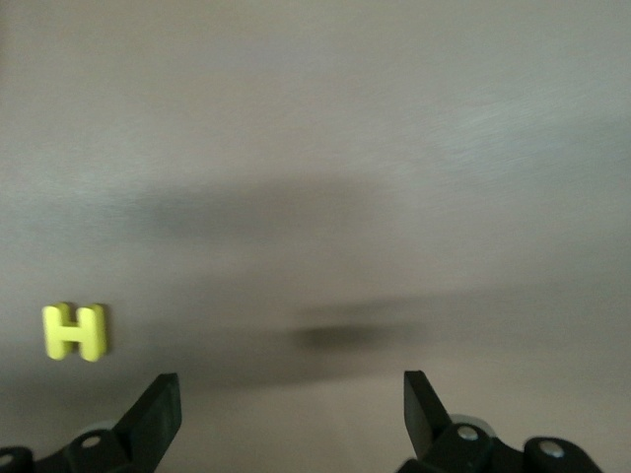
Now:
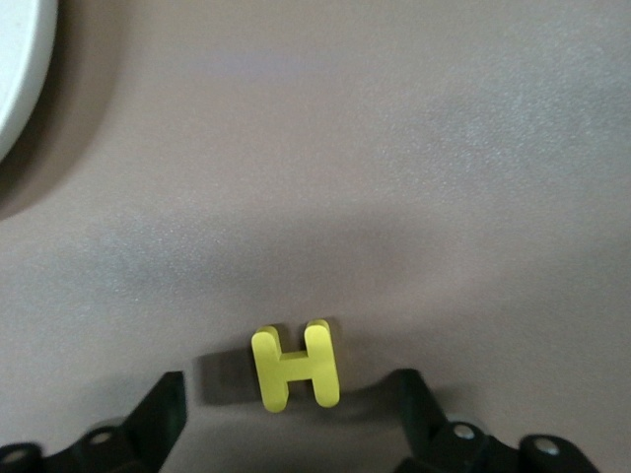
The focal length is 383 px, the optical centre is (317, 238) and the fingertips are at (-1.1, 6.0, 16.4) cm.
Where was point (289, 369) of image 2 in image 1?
[65, 333]
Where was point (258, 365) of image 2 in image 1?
[46, 328]
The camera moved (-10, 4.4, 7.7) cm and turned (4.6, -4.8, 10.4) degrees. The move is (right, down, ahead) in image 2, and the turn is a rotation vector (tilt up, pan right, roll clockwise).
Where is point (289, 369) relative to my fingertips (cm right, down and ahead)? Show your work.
In image 1: (65, 333)
Lens distortion: small
With the camera's turn undone = (65, 333) rotated by (-4.6, 4.8, -10.4) degrees = (126, 401)
Parallax in x = 126 - 289 = -163 px
Pixels from centre = 126 - 317 = -191 px
Depth = (focal length × move right - pixels from centre × move ahead) / parallax = (383 × (-10) - (-191) × 7.7) / (-163) = (-3830 - (-1470.7)) / (-163) = -2359.3 / (-163) = 14.5 cm
Right of the camera = (x - centre x) × depth / focal length = (289 - 317) × 14.5 / 383 = -1.1 cm
Down from the camera = (y - centre y) × depth / focal length = (369 - 238) × 14.5 / 383 = 5.0 cm
Offset = (right, down, depth) - fingertips = (-1.1, 5.0, 14.5) - (-1.1, 6.0, 16.4) = (0.0, -1.0, -1.9) cm
Would closing now pinch that exact spot? maybe
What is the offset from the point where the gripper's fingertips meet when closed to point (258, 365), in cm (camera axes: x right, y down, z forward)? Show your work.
In image 1: (46, 328)
Lens distortion: small
With the camera's turn undone = (46, 328) rotated by (-4.6, 4.8, -10.4) degrees = (107, 399)
Parallax in x = 107 - 258 = -151 px
Pixels from centre = 107 - 317 = -210 px
Depth = (focal length × move right - pixels from centre × move ahead) / parallax = (383 × (-10) - (-210) × 7.7) / (-151) = (-3830 - (-1617)) / (-151) = -2213 / (-151) = 14.7 cm
Right of the camera = (x - centre x) × depth / focal length = (258 - 317) × 14.7 / 383 = -2.3 cm
Down from the camera = (y - centre y) × depth / focal length = (365 - 238) × 14.7 / 383 = 4.9 cm
Offset = (right, down, depth) - fingertips = (-2.3, 4.9, 14.7) - (-1.1, 6.0, 16.4) = (-1.2, -1.1, -1.7) cm
Would closing now pinch that exact spot? maybe
